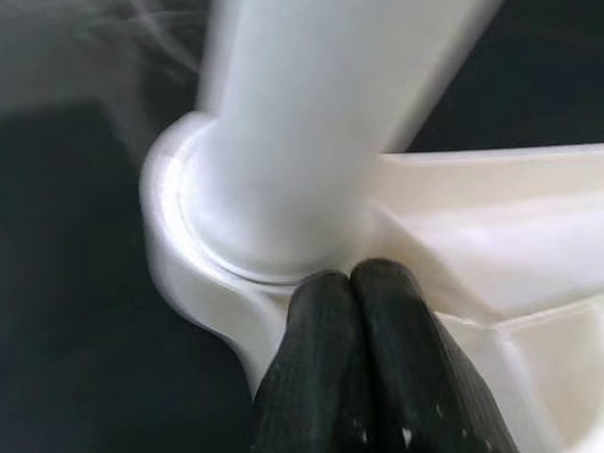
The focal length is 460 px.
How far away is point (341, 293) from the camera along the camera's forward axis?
0.263 ft

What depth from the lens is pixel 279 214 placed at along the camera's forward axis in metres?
0.094

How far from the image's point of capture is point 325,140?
79mm

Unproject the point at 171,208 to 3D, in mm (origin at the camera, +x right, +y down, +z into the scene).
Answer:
(-30, -4, 110)

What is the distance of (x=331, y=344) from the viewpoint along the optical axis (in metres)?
0.067

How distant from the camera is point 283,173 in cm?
8.5

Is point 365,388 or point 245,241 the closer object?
point 365,388

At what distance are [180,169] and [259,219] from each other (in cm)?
2.5

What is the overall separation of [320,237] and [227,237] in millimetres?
21

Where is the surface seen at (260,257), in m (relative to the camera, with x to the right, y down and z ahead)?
(-0.009, 0.007, 0.103)

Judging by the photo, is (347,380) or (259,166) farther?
(259,166)

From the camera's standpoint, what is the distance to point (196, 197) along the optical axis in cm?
10.5

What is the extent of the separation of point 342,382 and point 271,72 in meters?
0.046

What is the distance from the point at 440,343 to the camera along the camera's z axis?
0.221ft

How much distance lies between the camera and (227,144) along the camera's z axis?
0.288 feet

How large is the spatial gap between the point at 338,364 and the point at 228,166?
4.5 cm

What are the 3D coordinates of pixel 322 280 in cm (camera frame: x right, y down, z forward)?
(0.4, 1.0, 8.3)

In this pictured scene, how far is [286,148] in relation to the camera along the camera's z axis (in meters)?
0.080
